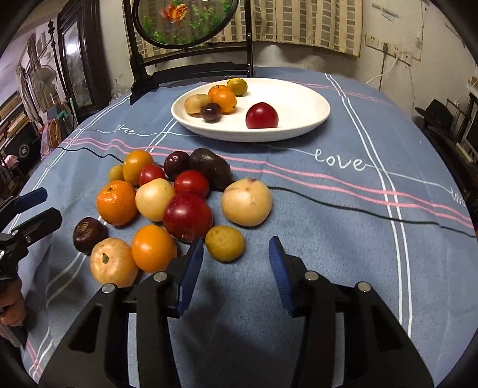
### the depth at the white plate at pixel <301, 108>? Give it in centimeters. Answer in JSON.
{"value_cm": 27.6}

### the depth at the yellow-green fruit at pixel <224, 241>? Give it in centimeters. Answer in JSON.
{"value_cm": 12.2}

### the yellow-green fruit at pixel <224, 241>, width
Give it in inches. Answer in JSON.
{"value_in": 1.0}

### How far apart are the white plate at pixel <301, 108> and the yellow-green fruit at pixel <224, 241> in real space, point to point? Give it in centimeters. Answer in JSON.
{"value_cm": 26.5}

